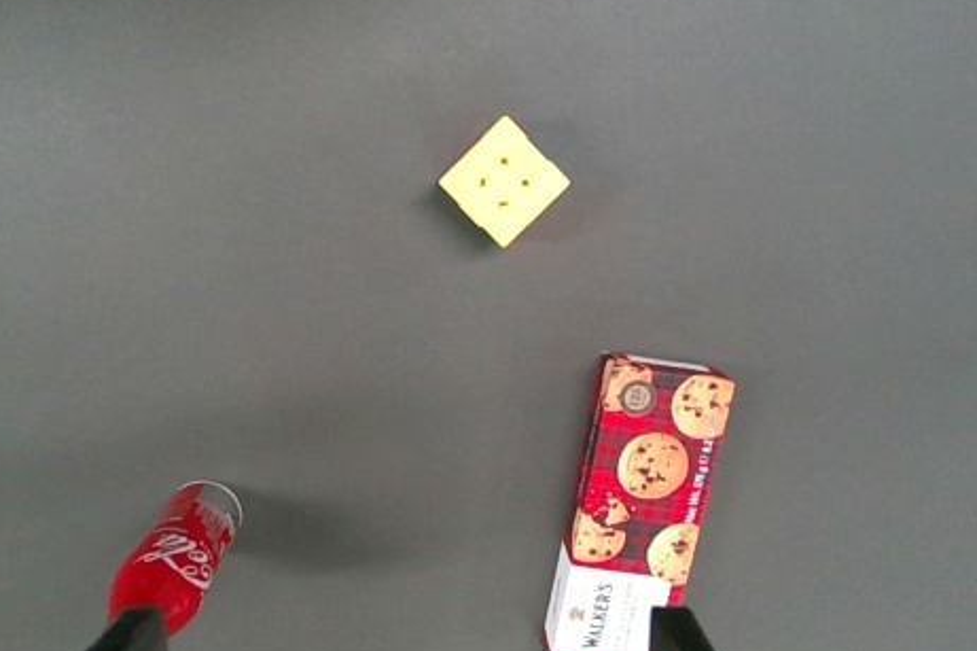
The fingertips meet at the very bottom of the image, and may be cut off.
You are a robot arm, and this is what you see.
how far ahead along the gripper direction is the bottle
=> 0.306 m.
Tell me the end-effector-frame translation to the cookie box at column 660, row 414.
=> Right by 0.146 m, then down by 0.044 m, then forward by 0.385 m.
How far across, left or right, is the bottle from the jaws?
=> Left by 0.155 m.
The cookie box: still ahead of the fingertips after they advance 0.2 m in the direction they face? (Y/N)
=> Y.
